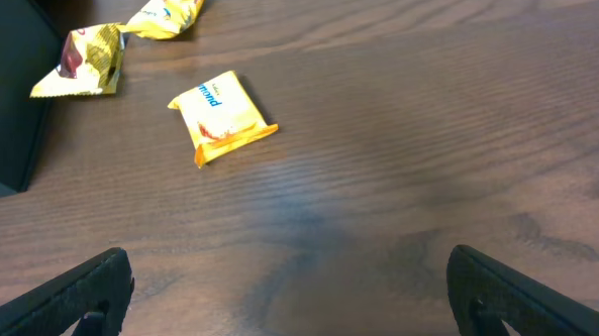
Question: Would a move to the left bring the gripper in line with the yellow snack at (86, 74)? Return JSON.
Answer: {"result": true}

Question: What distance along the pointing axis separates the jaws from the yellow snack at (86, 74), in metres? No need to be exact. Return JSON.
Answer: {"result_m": 0.19}

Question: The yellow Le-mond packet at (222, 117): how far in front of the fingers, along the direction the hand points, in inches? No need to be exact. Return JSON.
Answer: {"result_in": 6}

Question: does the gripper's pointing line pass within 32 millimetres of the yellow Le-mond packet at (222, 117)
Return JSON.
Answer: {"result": false}

